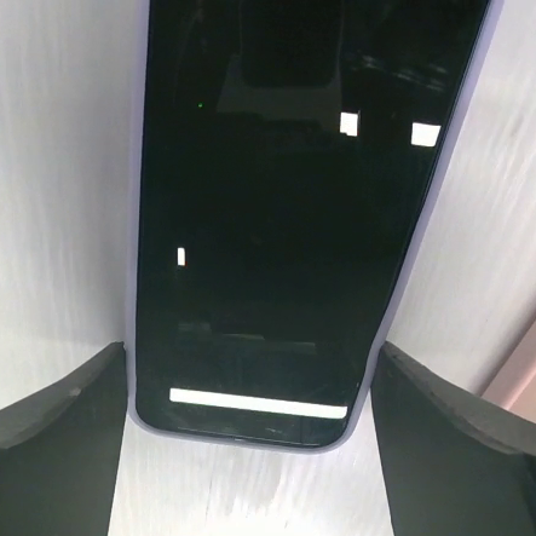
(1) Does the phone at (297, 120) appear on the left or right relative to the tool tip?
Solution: right
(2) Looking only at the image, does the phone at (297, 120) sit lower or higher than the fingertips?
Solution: higher
